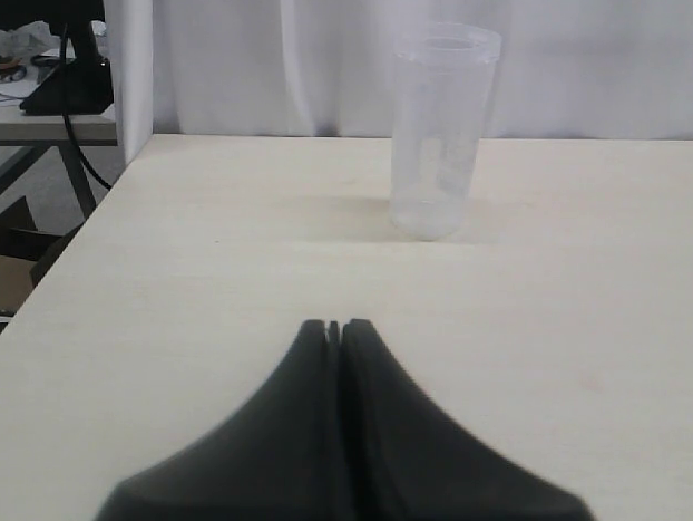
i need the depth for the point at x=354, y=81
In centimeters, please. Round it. The point at x=354, y=81 sits about 63 cm away.
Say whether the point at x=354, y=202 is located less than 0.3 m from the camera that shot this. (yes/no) No.
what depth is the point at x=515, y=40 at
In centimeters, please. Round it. 61 cm, roughly.
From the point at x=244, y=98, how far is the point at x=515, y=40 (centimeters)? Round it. My estimate is 32 cm.
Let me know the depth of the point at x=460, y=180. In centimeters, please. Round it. Its depth is about 46 cm.
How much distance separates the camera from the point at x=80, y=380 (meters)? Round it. Roughly 0.36 m from the viewpoint.
